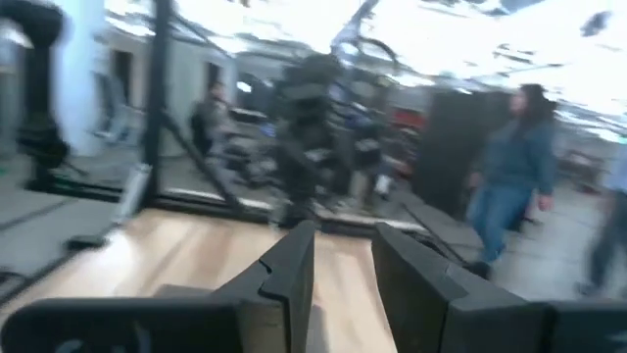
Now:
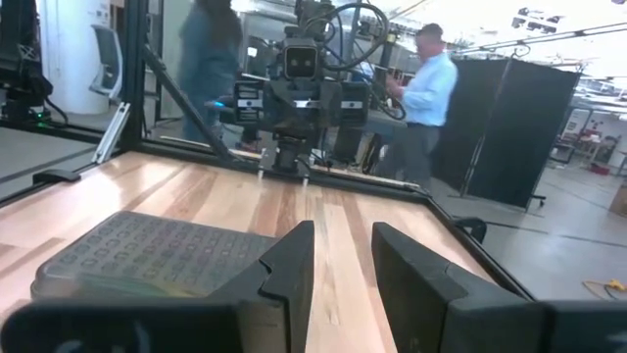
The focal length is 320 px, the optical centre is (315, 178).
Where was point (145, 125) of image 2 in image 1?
[158, 180]
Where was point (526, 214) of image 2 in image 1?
[521, 238]
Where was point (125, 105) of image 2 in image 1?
[143, 166]
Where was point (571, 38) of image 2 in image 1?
[544, 68]
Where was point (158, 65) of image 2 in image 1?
[172, 126]
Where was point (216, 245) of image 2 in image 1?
hidden
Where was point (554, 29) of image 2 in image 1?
[530, 61]
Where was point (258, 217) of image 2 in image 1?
hidden
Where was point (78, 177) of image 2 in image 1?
[104, 242]
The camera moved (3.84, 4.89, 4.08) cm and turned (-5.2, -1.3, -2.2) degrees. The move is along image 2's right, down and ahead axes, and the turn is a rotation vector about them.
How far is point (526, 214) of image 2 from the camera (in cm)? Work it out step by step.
Match in image 1: (521, 238)
Lens distortion: small
Without the rotation = (521, 238) rotated by (5.2, 1.3, 2.2) degrees = (527, 217)
Shift in y = 217 − 214 = 3 px, too small to triangulate
Depth by eye ≈ 378.6 cm
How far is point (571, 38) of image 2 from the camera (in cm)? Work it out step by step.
Match in image 1: (544, 68)
Lens distortion: small
Without the rotation = (544, 68) rotated by (5.2, 1.3, 2.2) degrees = (569, 42)
Shift in y = 42 − 38 = 4 px, too small to triangulate
Depth by eye ≈ 423.5 cm
